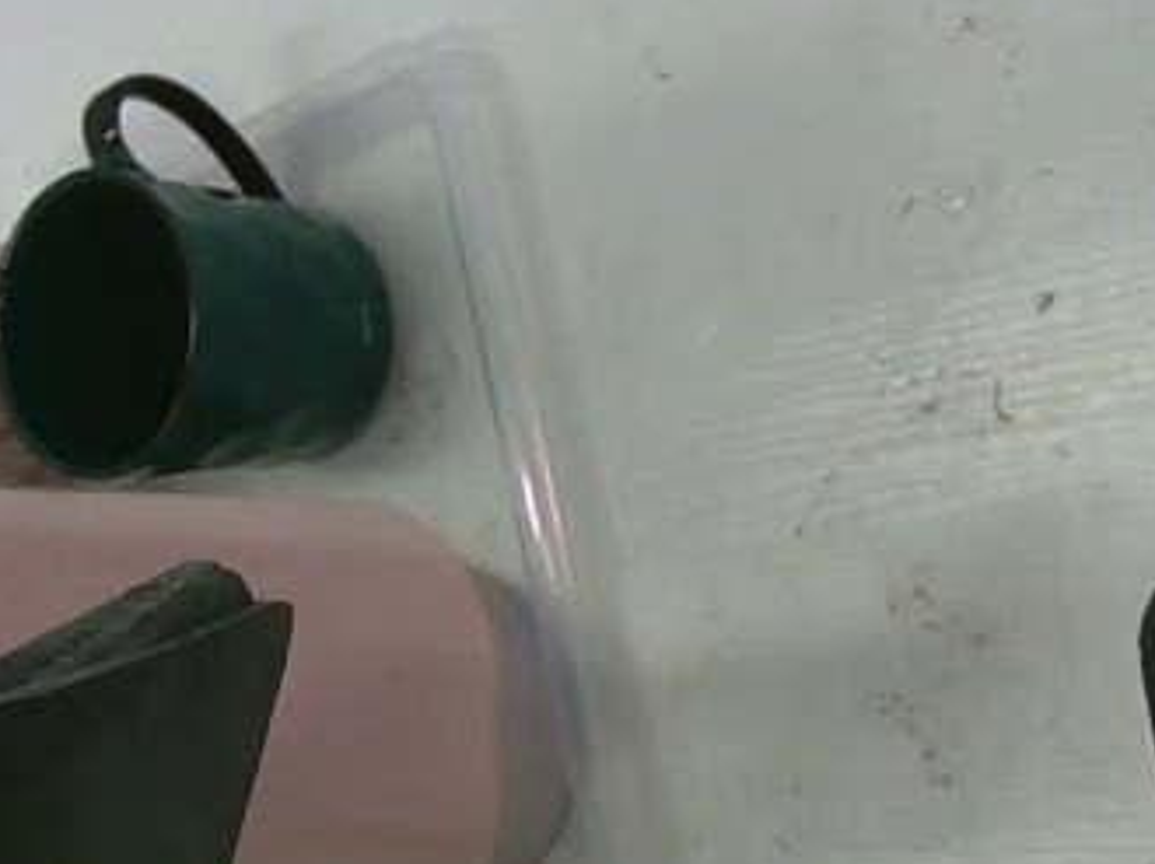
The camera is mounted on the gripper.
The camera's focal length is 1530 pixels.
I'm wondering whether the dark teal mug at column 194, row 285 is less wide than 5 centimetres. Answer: no
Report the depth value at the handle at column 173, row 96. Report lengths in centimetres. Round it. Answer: roughly 47 centimetres
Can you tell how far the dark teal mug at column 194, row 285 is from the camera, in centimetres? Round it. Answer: roughly 41 centimetres
